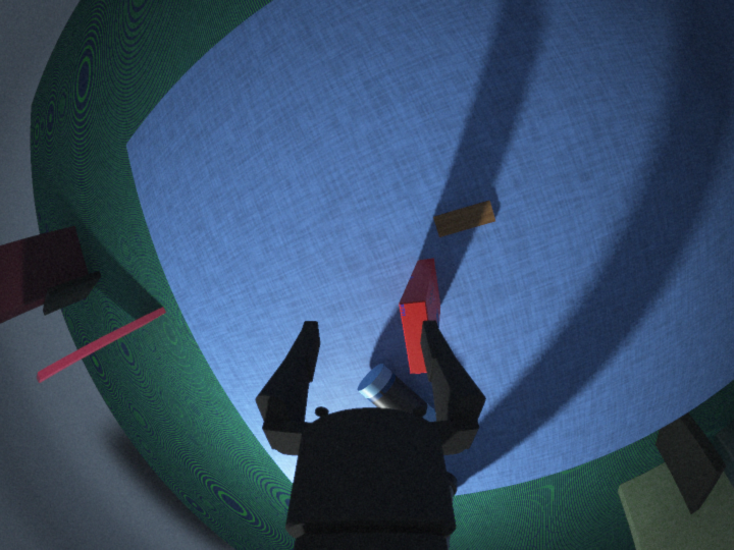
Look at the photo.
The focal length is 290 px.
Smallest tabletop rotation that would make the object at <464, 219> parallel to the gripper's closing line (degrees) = 19
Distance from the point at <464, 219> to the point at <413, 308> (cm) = 14.3
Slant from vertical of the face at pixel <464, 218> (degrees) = 90
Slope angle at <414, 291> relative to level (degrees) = 90
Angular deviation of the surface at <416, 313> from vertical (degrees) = 90
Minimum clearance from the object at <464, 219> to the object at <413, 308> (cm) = 2.5
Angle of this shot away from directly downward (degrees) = 22
